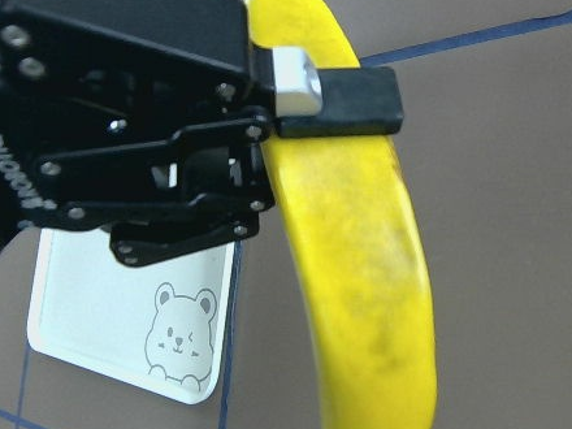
(1) nearer the camera? the point at (95, 276) or the point at (208, 112)
Solution: the point at (208, 112)
(2) The point at (432, 85) is further than the point at (360, 274) by how much?
Solution: ~288 mm
(3) Estimate how far from the lens the point at (155, 268) is.
Solution: ~671 mm
(4) is the camera less than 400 mm away from the point at (5, 308)
(yes/no)
Solution: no
(5) i need the depth for the point at (272, 347)
Solution: ~540 mm
